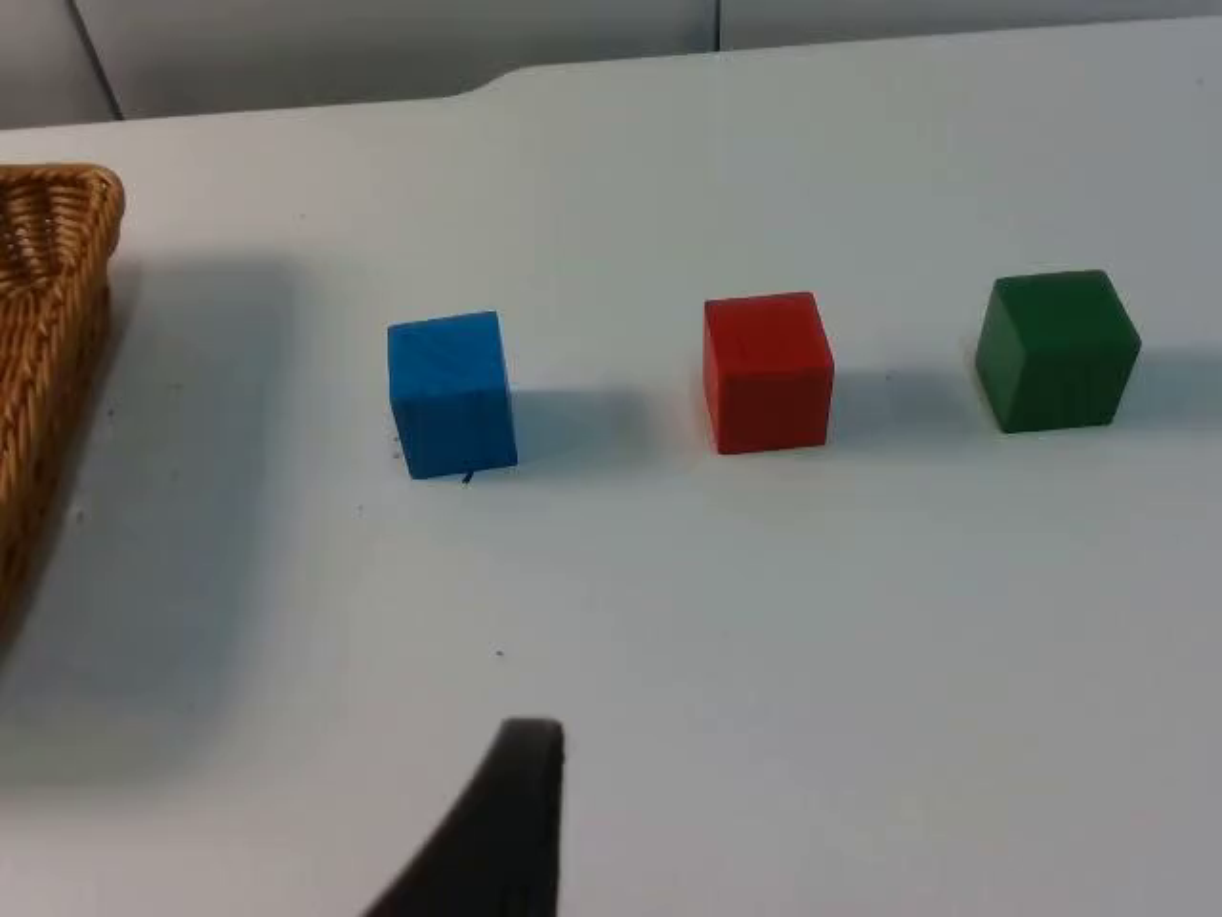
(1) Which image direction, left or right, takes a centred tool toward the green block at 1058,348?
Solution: Right
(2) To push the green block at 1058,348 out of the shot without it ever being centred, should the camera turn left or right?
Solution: Left
